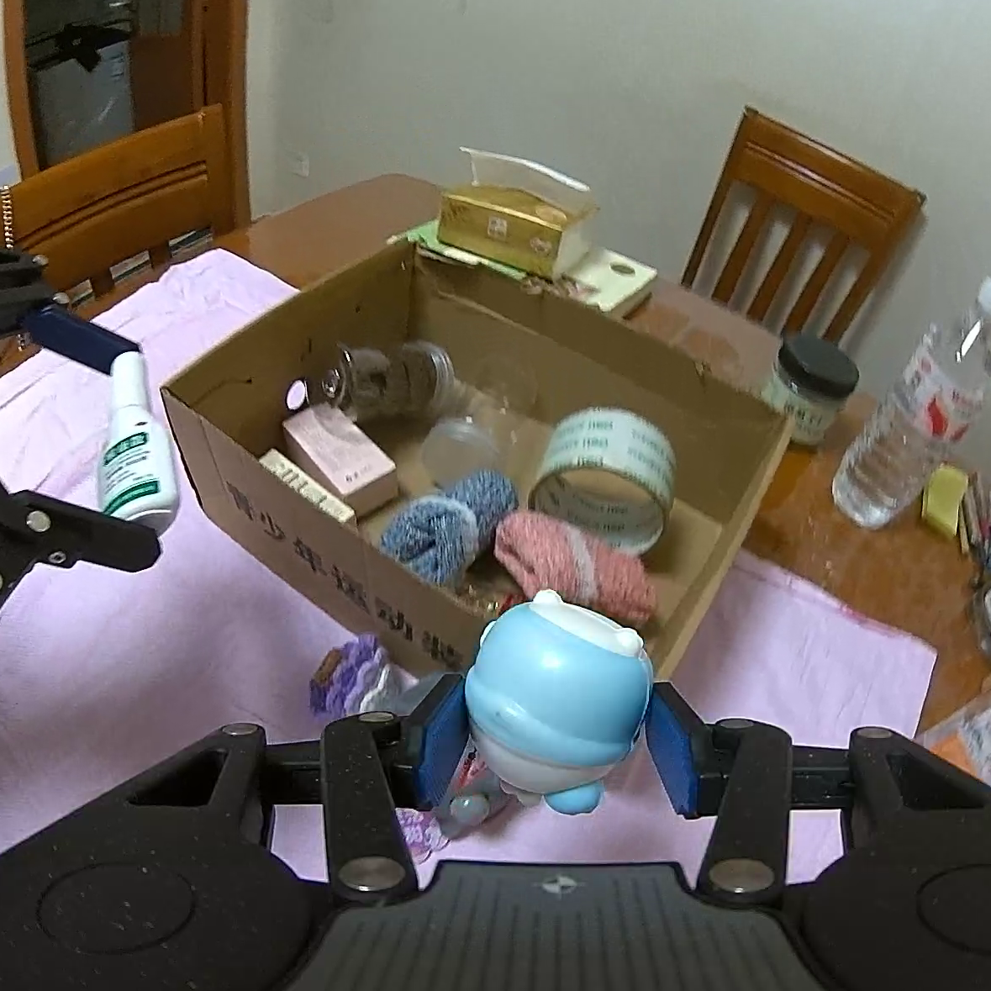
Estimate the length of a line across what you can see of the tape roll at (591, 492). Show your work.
True span ≈ 7.6 cm
Edges: (548, 444), (673, 504)
Span in the image = √((673 − 548)² + (504 − 444)²) = 139 px
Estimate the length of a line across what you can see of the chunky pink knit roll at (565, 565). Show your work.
True span ≈ 9.1 cm
Edges: (495, 542), (655, 596)
Span in the image = √((655 − 495)² + (596 − 542)²) = 169 px
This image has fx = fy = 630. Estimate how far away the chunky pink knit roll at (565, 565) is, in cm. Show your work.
Distance = focal length × true span ÷ span in the image = 630 × 9.1 ÷ 169 = 33.9 cm
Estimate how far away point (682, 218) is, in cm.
120.5
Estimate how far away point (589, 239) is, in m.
0.575
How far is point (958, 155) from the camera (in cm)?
79.0
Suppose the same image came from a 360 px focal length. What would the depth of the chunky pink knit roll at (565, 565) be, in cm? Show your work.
Distance = focal length × true span ÷ span in the image = 360 × 9.1 ÷ 169 = 19.4 cm
